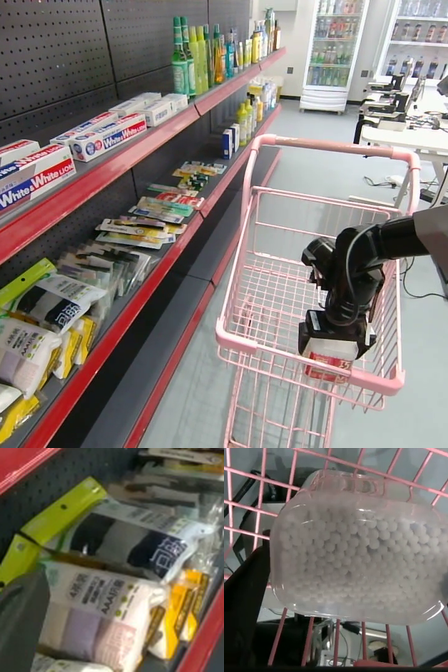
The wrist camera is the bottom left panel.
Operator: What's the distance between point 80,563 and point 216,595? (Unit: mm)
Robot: It's about 199 millimeters.
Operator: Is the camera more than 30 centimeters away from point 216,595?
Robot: Yes.
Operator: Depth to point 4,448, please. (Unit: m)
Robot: 0.197 meters, roughly.
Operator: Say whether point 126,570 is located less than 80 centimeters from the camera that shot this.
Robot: Yes.
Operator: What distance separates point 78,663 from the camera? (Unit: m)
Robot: It's roughly 0.544 meters from the lens.
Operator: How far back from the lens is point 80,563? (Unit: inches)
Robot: Estimated at 25.4 inches.
